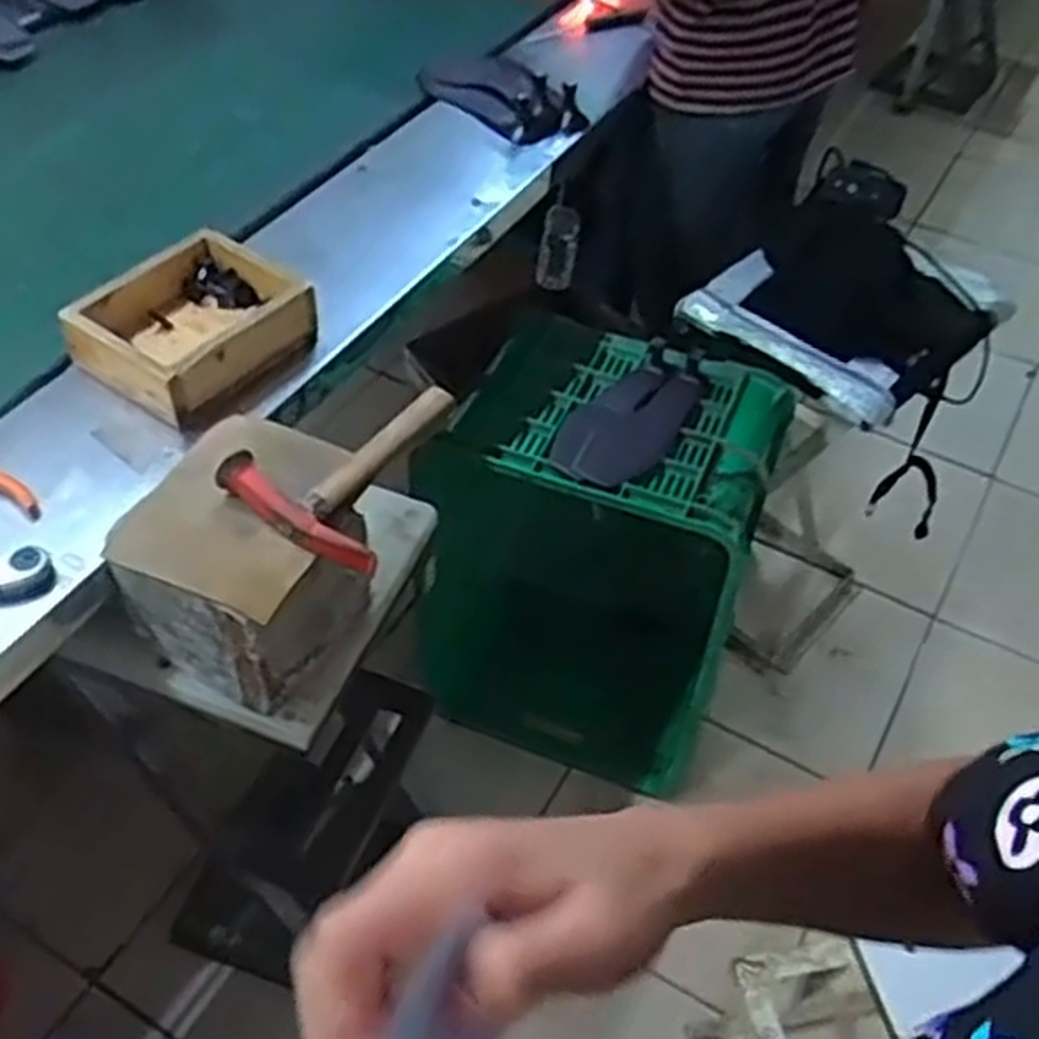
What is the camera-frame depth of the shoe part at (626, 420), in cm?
133.6
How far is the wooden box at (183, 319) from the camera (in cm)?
101.8
